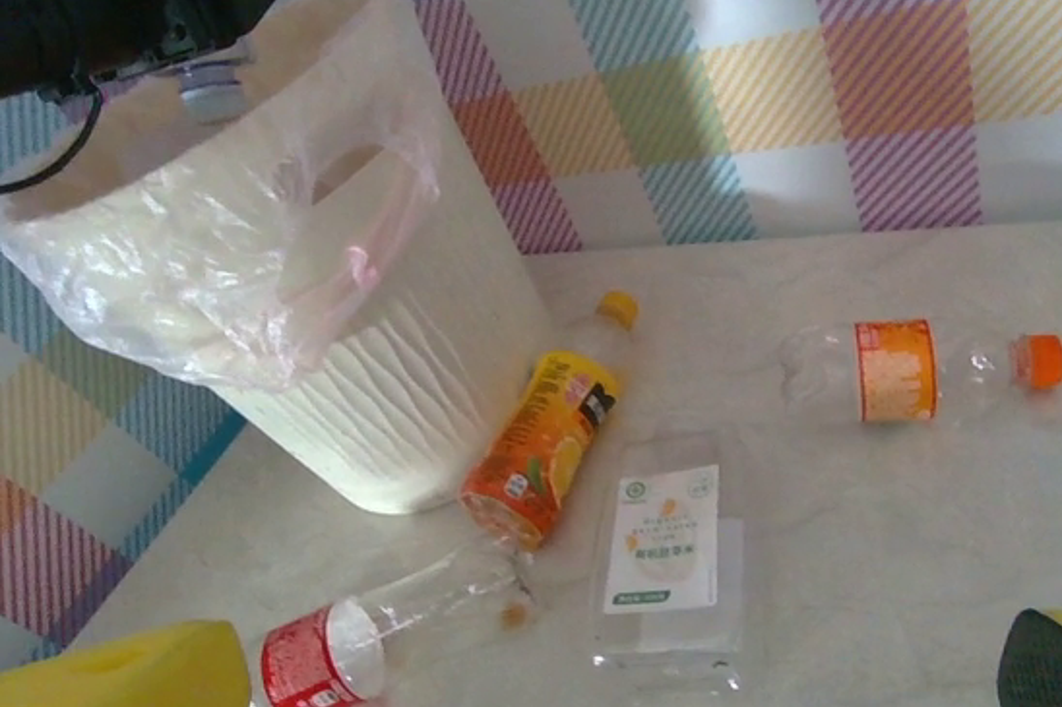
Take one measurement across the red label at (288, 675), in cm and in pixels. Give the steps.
Actual size: about 4.3 cm
Endpoints: (264, 685), (332, 660)
Size in pixels = sqrt((332 - 264)^2 + (685 - 660)^2) = 72 px
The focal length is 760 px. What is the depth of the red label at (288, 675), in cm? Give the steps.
Distance = focal length * actual size / size in pixels = 760 * 4.3 / 72 = 45.4 cm
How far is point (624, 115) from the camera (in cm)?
61.1
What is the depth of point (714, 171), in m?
0.620
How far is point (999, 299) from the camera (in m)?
0.500
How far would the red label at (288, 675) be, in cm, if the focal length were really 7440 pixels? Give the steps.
Distance = focal length * actual size / size in pixels = 7440 * 4.3 / 72 = 444.3 cm
